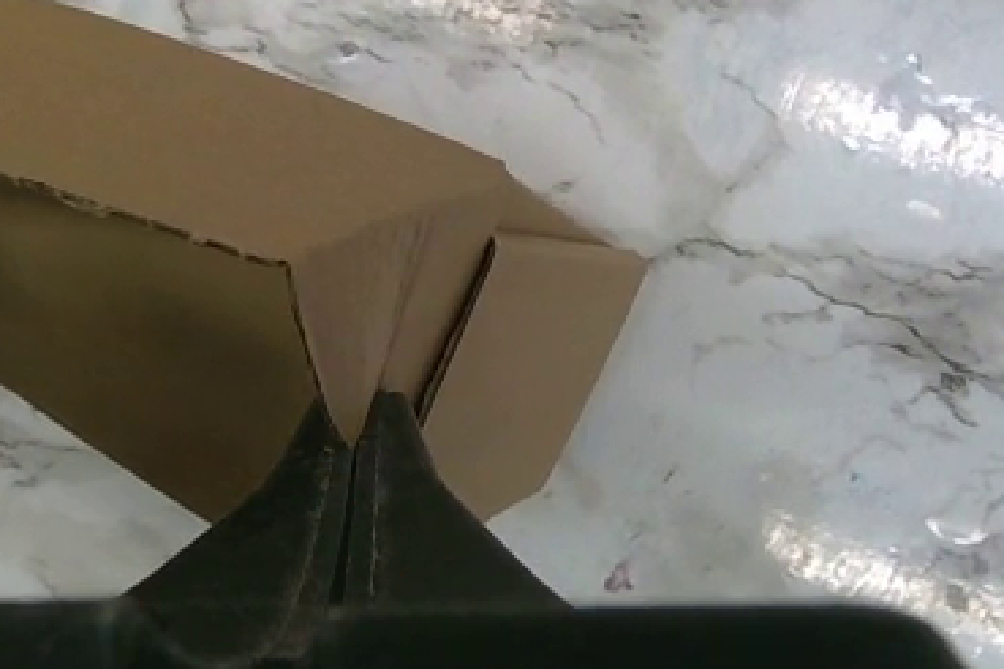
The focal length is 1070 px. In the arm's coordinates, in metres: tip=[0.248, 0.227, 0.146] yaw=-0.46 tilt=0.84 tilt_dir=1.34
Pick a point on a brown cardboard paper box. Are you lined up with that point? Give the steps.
Brown cardboard paper box: at (178, 183)
Going straight down, the gripper lands at: (507, 321)
Gap right in the image ≈ -0.020 m
Gap up in the image ≈ 0.033 m
Image right, in the arm's axes = (cos(yaw), sin(yaw)) = (cos(-0.46), sin(-0.46)) = (0.896, -0.444)
Image up, in the arm's axes = (-sin(yaw), cos(yaw)) = (0.444, 0.896)
Move = gap right × image right + gap up × image up = -0.020 × (0.896, -0.444) + 0.033 × (0.444, 0.896) = (-0.003, 0.038) m
Target = tip + move = (0.248, 0.227) + (-0.003, 0.038) = (0.245, 0.265) m
Distance to move = √((-0.003)² + 0.038²) = 0.038 m
Lined up (within 0.02 m)? 0.038 ≥ 0.02, so no
